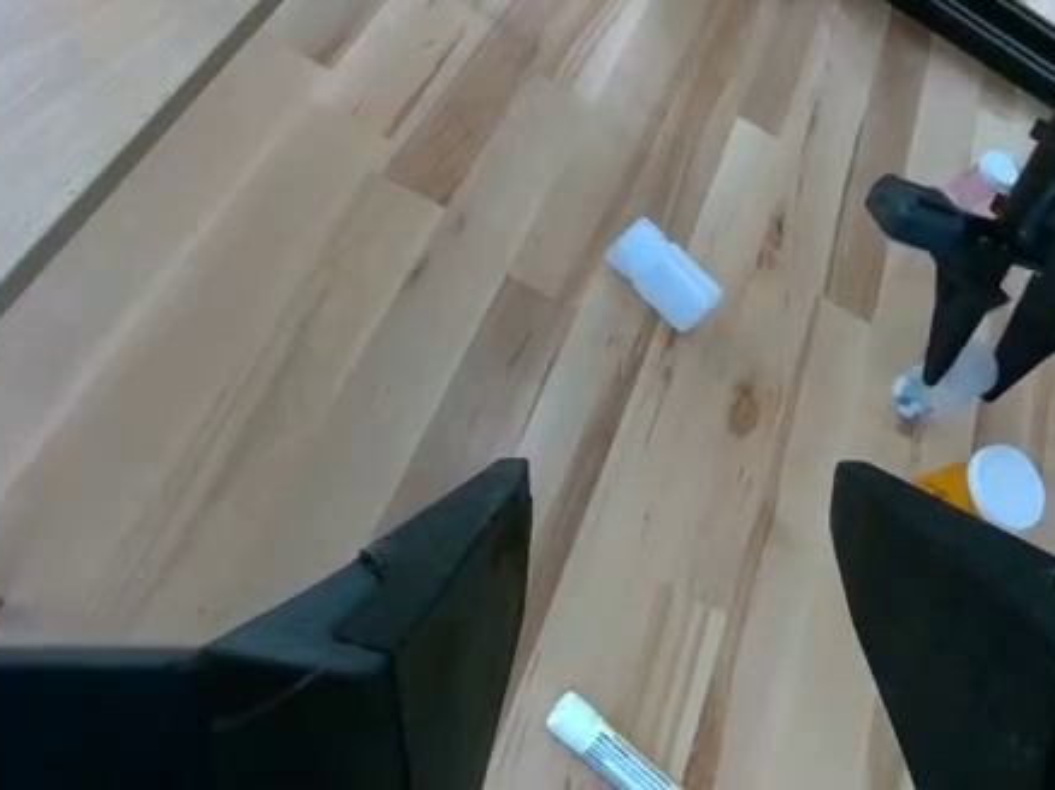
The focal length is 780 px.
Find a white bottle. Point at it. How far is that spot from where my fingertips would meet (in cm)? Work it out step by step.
Where the fingertips would meet: pixel (699, 500), depth ≈ 11.0 cm
White bottle: pixel (678, 287), depth ≈ 42.6 cm
Ahead = object depth - fingertip depth = 42.6 - 11.0 = 31.6 cm
Right of the fingertips ≈ 1.8 cm
Down from the fingertips ≈ -6.0 cm
Total distance = √(ahead² + right² + down²) = √(31.6² + 1.8² + (-6.0)²) = 32.2 cm
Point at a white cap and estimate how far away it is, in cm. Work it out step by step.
Position in the image: (1003, 475)
Edges: (985, 447), (1026, 528)
Size in pixels = √((1026 - 985)² + (528 - 447)²) = 91 px
Physical size ≈ 4.6 cm
Distance = focal length · physical size / size in pixels = 780 · 4.6 / 91 = 39.4 cm
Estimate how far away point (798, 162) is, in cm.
53.0
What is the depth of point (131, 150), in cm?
22.7
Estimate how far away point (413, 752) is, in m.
0.062
